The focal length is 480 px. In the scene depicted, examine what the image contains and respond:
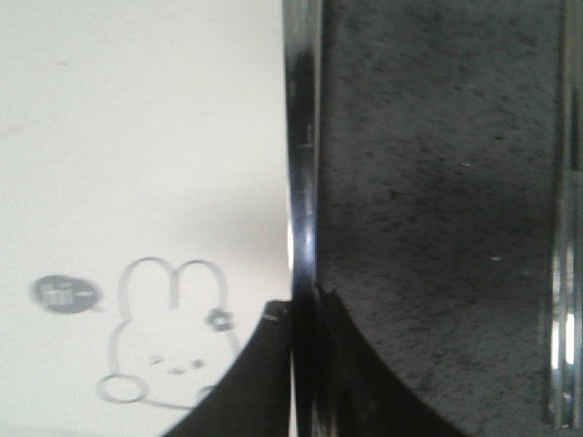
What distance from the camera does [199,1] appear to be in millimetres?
203

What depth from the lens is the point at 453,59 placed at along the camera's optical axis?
203 mm

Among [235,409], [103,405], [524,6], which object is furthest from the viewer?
[103,405]

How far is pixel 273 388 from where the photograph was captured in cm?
7.7

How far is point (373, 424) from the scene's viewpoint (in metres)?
0.07

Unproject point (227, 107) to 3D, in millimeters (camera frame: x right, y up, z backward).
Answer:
(-28, 48, -207)

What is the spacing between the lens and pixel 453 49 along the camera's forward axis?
7.97 inches

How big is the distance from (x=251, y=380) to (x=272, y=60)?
0.16 m

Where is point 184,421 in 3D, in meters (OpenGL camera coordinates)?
(-0.015, -0.029, -0.069)

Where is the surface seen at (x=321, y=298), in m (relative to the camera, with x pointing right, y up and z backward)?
(0.007, -0.019, -0.112)

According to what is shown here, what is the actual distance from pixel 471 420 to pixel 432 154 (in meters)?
0.12

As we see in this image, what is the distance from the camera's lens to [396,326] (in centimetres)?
21.5

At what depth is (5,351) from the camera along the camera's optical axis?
22.2 cm

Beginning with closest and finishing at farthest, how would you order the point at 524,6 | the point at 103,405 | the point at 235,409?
the point at 235,409 → the point at 524,6 → the point at 103,405

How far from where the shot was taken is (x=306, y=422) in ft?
0.36

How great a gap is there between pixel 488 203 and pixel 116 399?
18.7 centimetres

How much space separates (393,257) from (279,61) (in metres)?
0.10

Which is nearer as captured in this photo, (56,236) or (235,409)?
(235,409)

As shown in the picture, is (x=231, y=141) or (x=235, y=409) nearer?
(x=235, y=409)

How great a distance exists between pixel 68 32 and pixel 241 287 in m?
0.13

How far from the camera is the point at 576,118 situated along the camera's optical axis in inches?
7.90

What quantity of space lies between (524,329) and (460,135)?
0.09 meters
